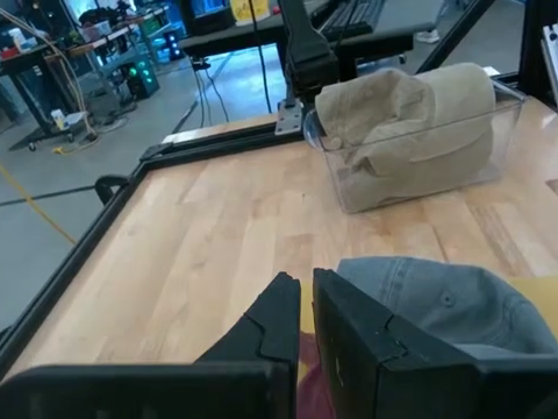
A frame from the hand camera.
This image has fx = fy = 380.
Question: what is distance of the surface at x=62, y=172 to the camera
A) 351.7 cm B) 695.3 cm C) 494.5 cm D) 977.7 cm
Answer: A)

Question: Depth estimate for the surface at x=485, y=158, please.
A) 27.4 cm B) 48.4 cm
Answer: B)

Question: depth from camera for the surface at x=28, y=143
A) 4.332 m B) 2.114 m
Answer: A)

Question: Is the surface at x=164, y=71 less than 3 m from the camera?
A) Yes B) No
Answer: B)

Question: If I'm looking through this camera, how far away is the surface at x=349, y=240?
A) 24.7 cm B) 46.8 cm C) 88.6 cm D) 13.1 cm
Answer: B)

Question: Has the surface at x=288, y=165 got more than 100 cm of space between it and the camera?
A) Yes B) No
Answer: B)

